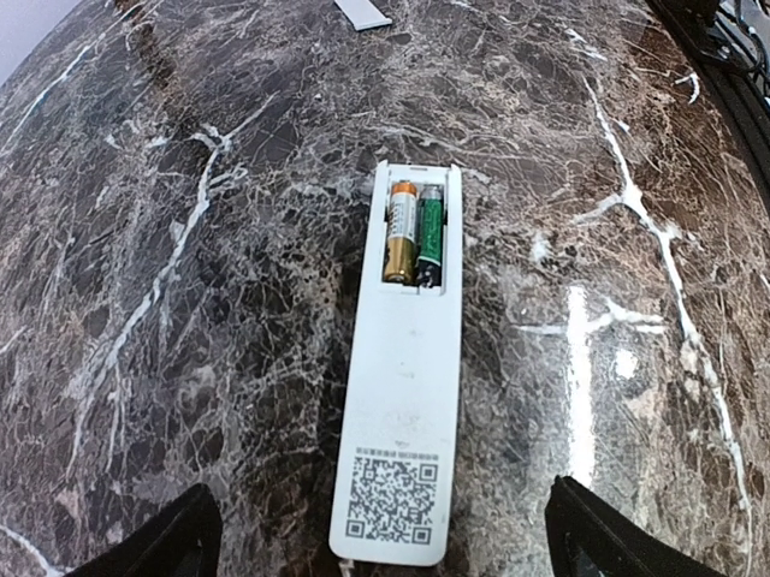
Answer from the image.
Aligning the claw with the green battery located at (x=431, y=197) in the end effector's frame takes 1.9 cm right and 5.6 cm up.
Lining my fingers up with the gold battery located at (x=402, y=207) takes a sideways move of 0.7 cm right.
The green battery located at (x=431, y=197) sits 15.9 cm from the camera.
